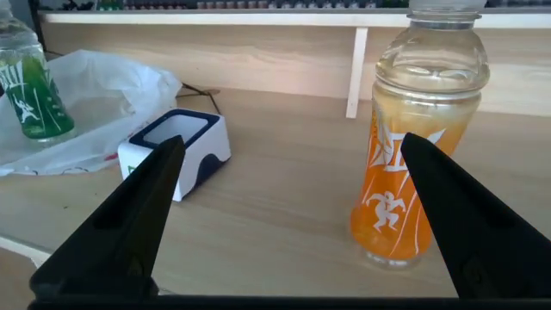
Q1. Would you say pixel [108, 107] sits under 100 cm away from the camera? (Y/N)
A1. Y

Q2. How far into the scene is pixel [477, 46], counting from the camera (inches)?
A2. 6.7 in

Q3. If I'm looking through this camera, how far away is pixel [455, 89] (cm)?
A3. 17.0 cm

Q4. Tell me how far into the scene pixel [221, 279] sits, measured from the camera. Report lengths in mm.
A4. 264 mm

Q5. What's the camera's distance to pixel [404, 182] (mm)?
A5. 201 mm

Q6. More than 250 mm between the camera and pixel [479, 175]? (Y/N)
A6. Y

